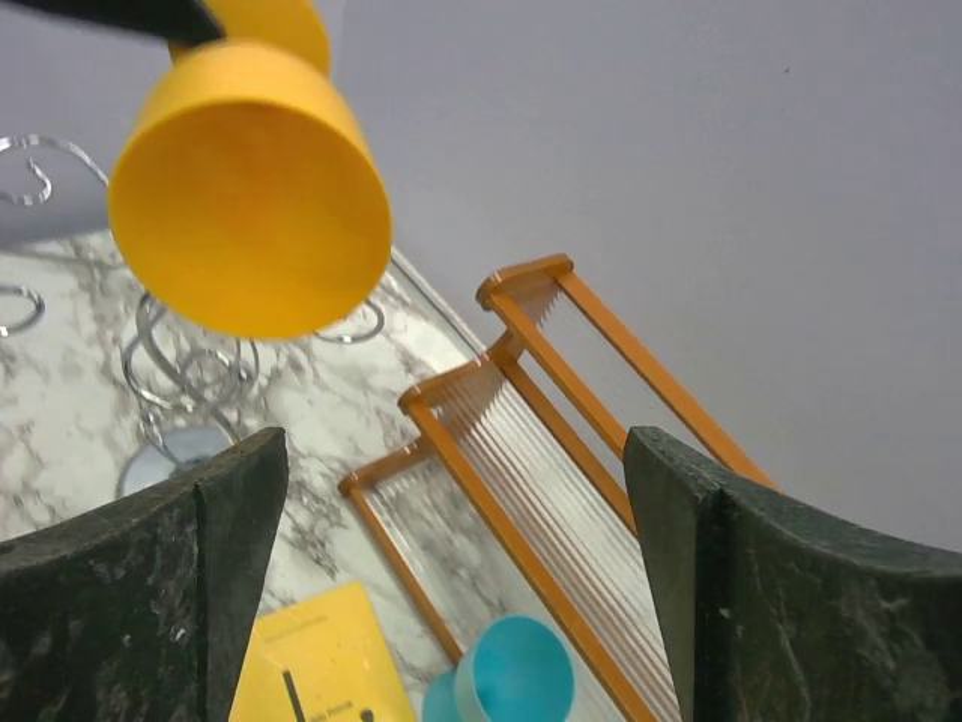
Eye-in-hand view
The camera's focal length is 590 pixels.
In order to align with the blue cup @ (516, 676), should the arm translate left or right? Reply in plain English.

To center on the blue cup @ (516, 676), the arm must translate right.

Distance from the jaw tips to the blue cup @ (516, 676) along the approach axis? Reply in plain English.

Only counting the approach direction, the blue cup @ (516, 676) is forward of the fingertip plane by 0.029 metres.

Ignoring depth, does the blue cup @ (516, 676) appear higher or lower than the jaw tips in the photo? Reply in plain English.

The blue cup @ (516, 676) is lower in the photo.

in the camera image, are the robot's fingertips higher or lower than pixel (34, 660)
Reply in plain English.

The robot's fingertips are higher in the camera image.

